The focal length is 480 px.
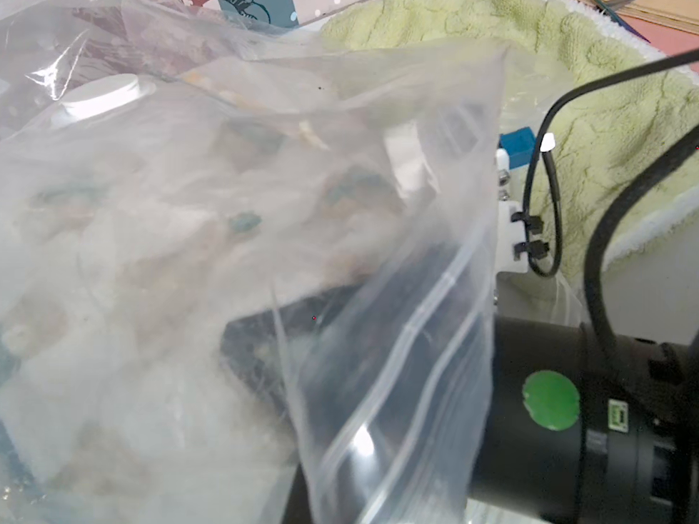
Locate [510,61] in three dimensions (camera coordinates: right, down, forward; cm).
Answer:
(14.8, -17.6, 44.1)

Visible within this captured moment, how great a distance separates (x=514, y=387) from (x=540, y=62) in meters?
0.376

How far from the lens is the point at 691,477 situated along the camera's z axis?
0.130 metres

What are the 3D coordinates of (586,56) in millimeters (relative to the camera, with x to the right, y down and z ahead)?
(204, -168, 414)

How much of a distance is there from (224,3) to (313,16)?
0.117 meters

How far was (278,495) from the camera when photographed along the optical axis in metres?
0.246

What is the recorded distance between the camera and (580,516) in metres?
0.142

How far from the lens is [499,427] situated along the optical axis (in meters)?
0.145

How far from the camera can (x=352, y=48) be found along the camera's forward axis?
1.527 ft

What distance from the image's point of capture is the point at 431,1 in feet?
1.588

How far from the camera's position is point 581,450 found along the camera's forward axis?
140 mm

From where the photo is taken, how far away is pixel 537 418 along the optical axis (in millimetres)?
143

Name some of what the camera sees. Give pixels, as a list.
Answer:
- blanket [23, 298]

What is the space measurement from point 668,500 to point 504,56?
0.373 metres
